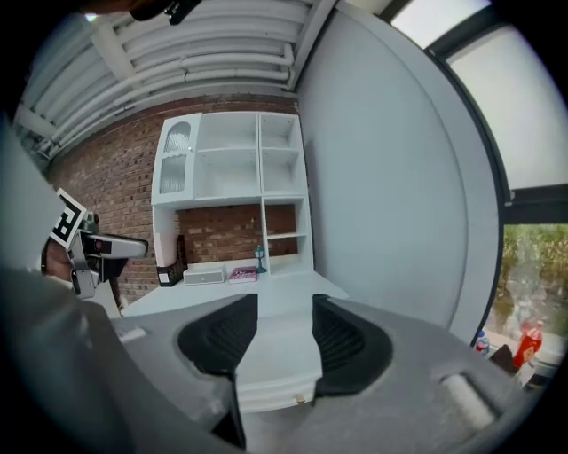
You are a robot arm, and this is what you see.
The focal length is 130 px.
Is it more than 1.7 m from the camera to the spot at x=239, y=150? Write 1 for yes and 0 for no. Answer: 0
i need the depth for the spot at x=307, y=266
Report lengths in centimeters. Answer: roughly 89.8 cm
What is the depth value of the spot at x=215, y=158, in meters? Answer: roughly 0.816 m
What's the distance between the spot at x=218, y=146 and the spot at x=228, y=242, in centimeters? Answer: roughly 80.6 cm
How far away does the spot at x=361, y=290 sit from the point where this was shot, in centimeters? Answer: roughly 61.7 cm
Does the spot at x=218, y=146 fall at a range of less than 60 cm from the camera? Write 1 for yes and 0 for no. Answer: 0
